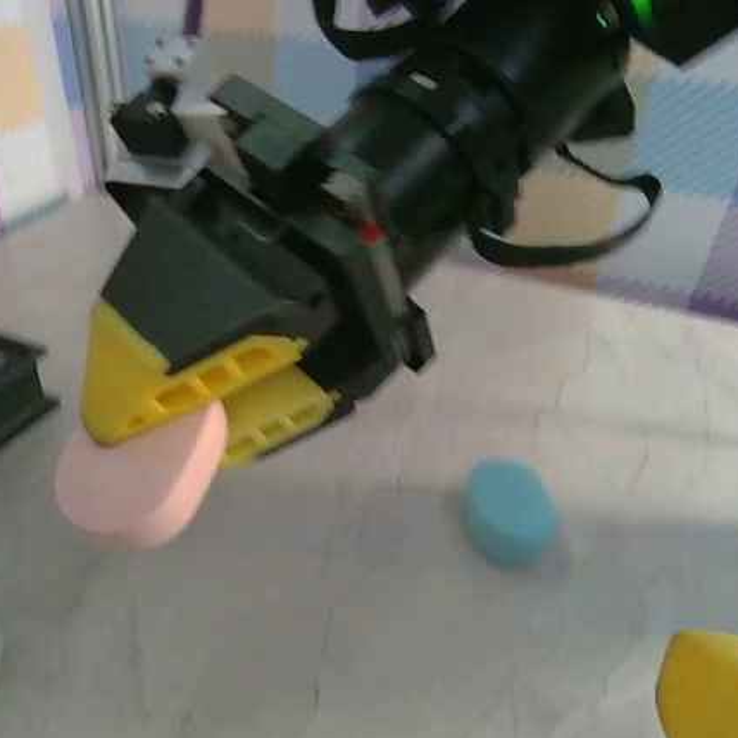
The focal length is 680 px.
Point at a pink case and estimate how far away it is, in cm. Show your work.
Location: (140, 483)
Edges: (55, 498), (218, 468)
Apparent span = √((218 - 55)² + (498 - 468)²) = 166 px
Actual span ≈ 4.7 cm
Distance = focal length · actual span / apparent span = 680 · 4.7 / 166 = 19.3 cm
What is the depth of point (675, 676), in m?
0.090
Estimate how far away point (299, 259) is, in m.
0.182
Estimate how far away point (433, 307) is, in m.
0.562
